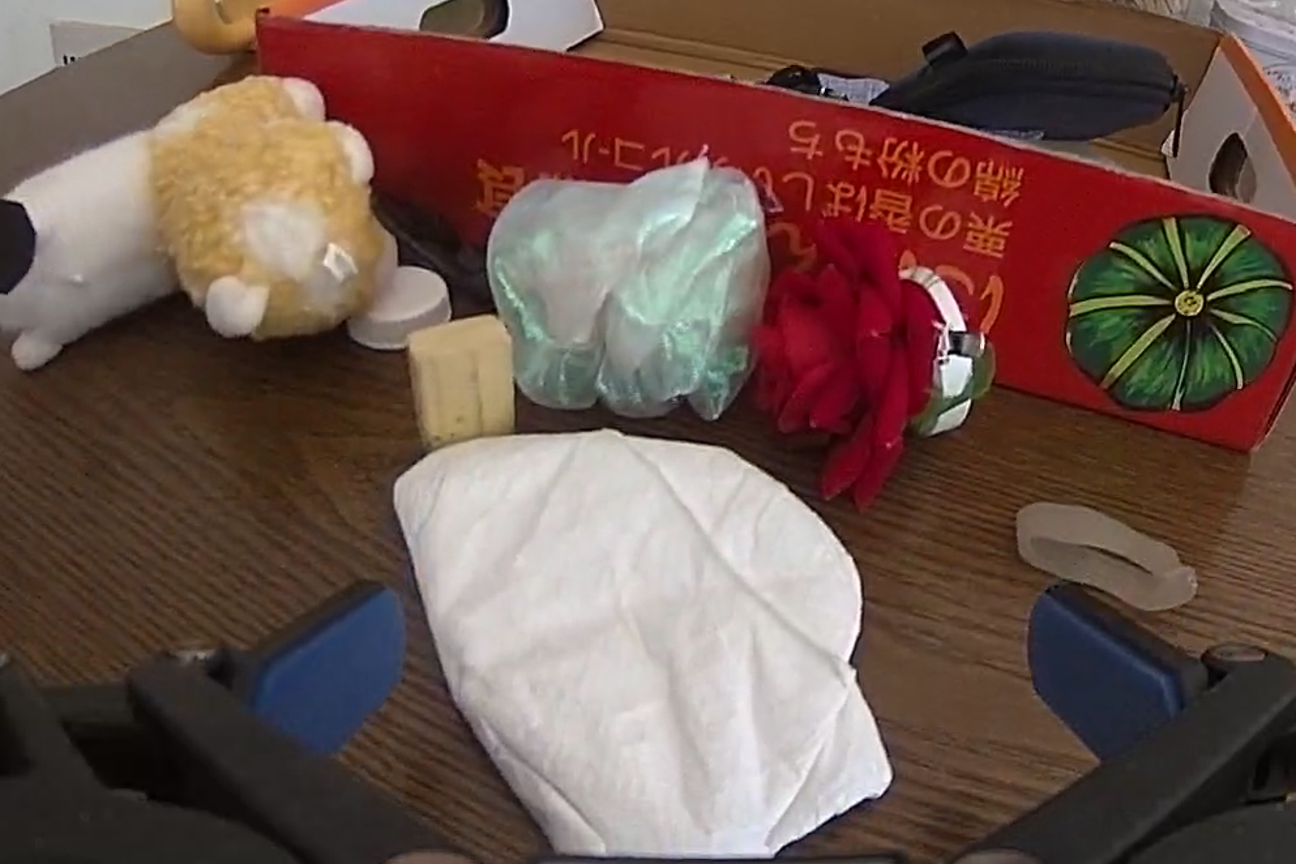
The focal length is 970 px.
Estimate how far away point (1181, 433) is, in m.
0.24
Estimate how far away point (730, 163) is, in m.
0.25
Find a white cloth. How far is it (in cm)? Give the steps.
Location: (654, 636)
Edges: (444, 677), (862, 608)
Apparent size = √((862 − 444)² + (677 − 608)²) = 424 px
Real size ≈ 7.7 cm
Distance = focal length × real size / apparent size = 970 × 7.7 / 424 = 17.6 cm
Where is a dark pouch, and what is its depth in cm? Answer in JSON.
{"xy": [1033, 81], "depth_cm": 26.6}
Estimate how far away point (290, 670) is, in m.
0.10
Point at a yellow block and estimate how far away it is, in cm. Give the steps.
Location: (461, 384)
Edges: (411, 389), (512, 373)
Apparent size = √((512 − 411)² + (389 − 373)²) = 102 px
Real size ≈ 2.3 cm
Distance = focal length × real size / apparent size = 970 × 2.3 / 102 = 21.9 cm
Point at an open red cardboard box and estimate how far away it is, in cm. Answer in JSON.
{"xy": [980, 257], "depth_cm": 23.7}
